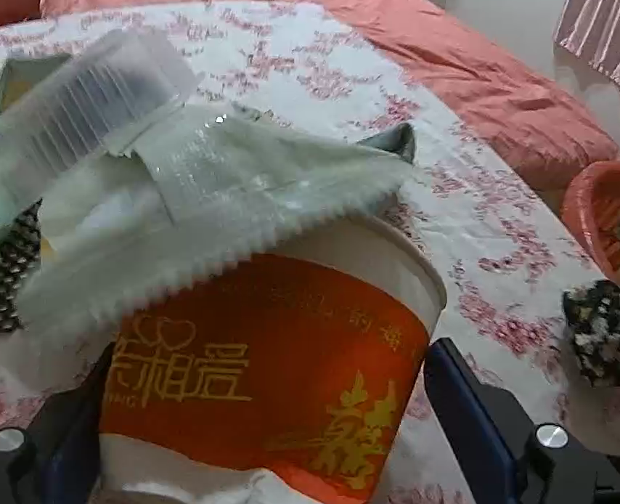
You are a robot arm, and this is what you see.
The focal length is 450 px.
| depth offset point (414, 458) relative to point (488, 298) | -5.5cm |
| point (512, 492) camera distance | 6.9cm |
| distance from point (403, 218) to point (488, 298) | 5.7cm |
